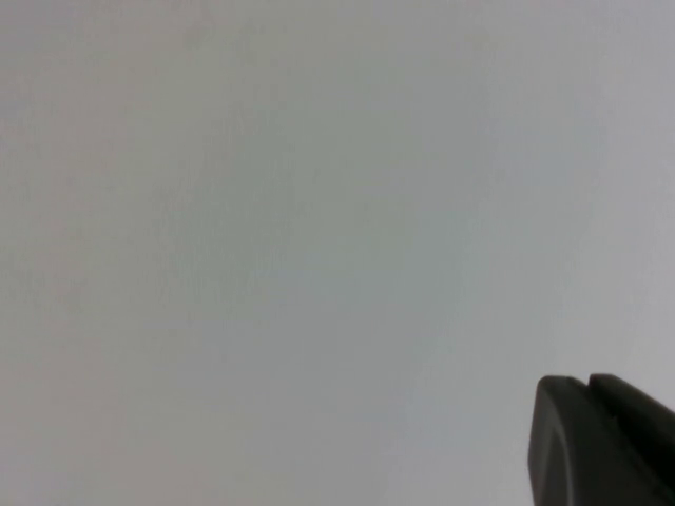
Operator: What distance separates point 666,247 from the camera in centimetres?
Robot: 52.1 centimetres
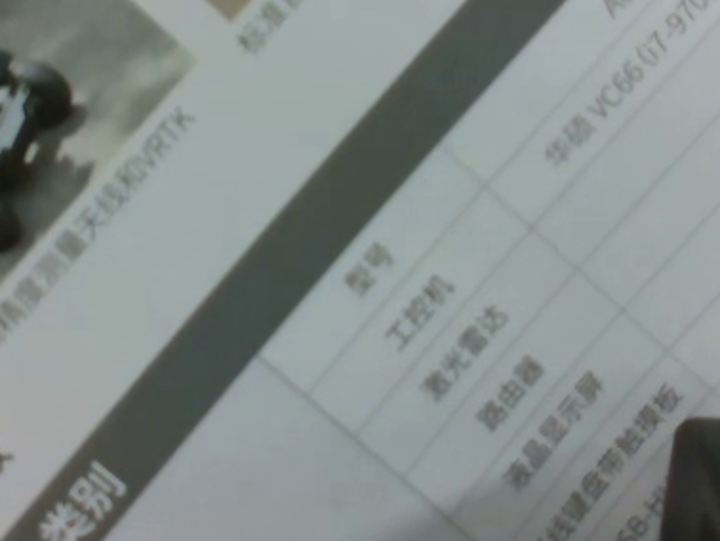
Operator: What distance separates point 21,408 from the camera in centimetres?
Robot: 10.3 centimetres
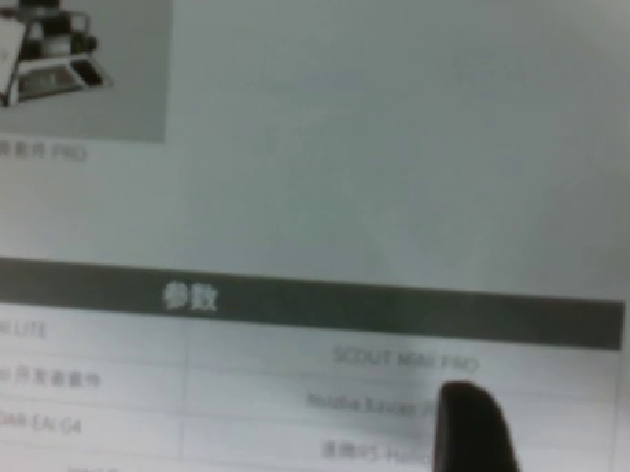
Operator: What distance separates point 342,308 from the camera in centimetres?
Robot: 13.4 centimetres
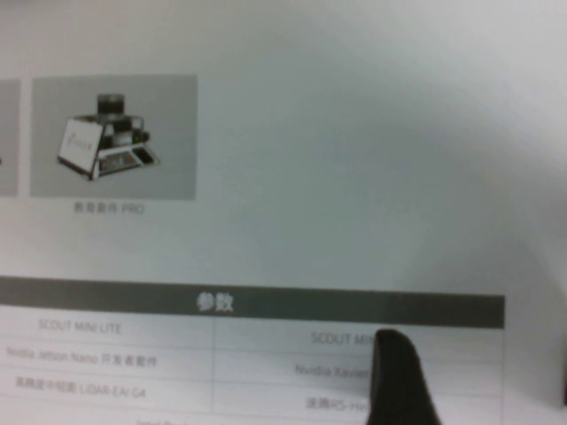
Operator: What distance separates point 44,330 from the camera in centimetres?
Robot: 14.3 centimetres
